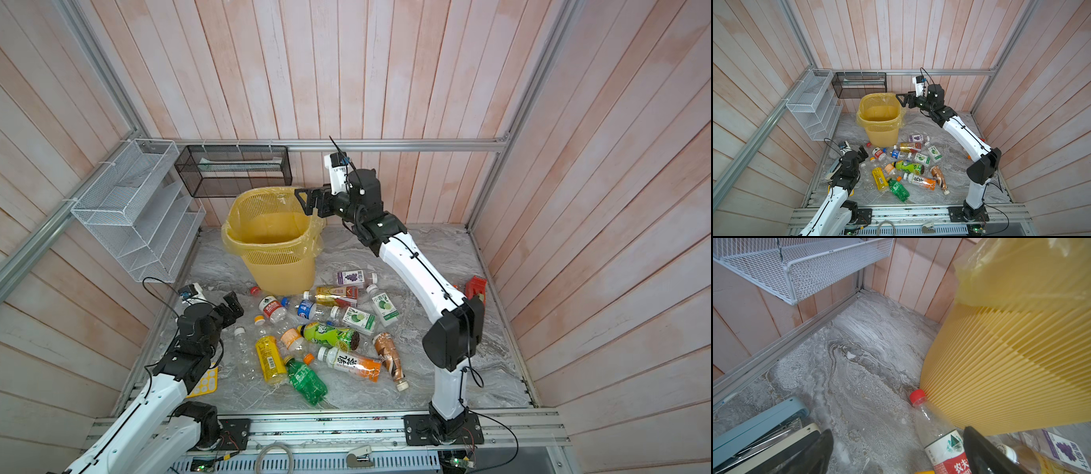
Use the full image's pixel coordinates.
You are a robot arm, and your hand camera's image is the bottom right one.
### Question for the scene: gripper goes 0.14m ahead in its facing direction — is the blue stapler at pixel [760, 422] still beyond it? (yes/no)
no

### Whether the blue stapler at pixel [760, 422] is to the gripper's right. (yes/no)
no

